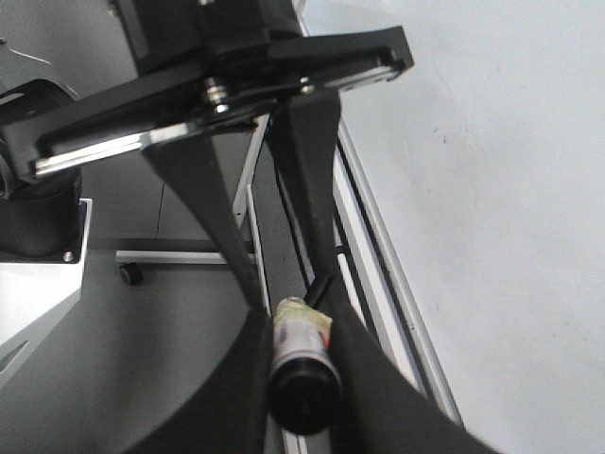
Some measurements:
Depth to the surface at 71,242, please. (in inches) Somewhere near 17.6 inches.
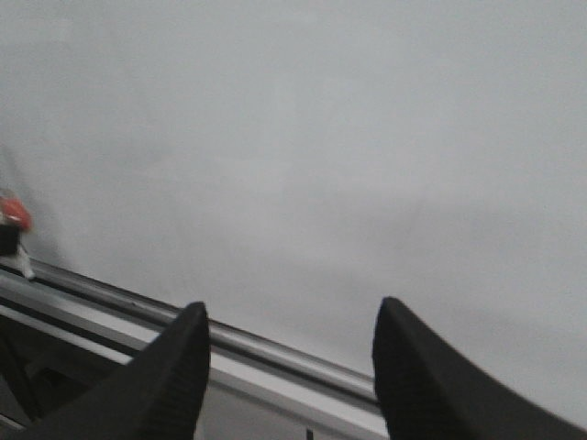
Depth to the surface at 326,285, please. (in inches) Somewhere near 11.6 inches.
